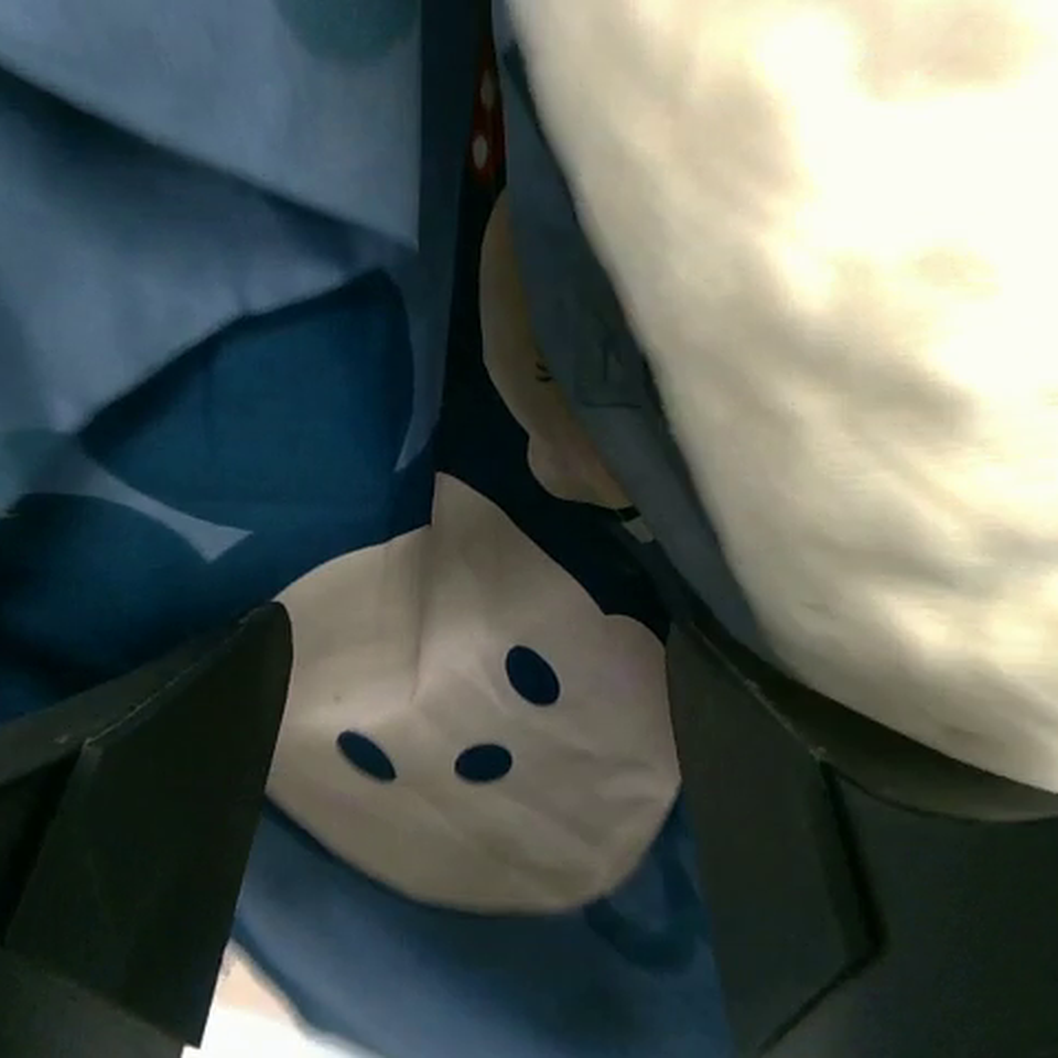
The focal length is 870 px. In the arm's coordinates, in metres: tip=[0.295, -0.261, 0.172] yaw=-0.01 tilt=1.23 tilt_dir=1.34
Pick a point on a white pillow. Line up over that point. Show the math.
White pillow: at (902, 232)
Where the gripper would land: (474, 633)
Gap right in the picture: about -0.016 m, ignoring height (the point only appears right of the landing spot because of the viewpoint)
Gap up in the picture: about 0.015 m
Picture right, in the arm's axes = (cos(yaw), sin(yaw)) = (cos(-0.01), sin(-0.01)) = (1.000, -0.010)
Picture up, in the arm's axes = (-sin(yaw), cos(yaw)) = (0.010, 1.000)
Move = gap right * picture right + gap up * picture up = -0.016 * (1.000, -0.010) + 0.015 * (0.010, 1.000) = (-0.016, 0.015) m
Goal = tip + move = (0.295, -0.261) + (-0.016, 0.015) = (0.279, -0.246) m
Distance to move = sqrt((-0.016)^2 + 0.015^2) = 0.022 m
Lined up already (within 0.02 m)? 0.022 >= 0.02, so no
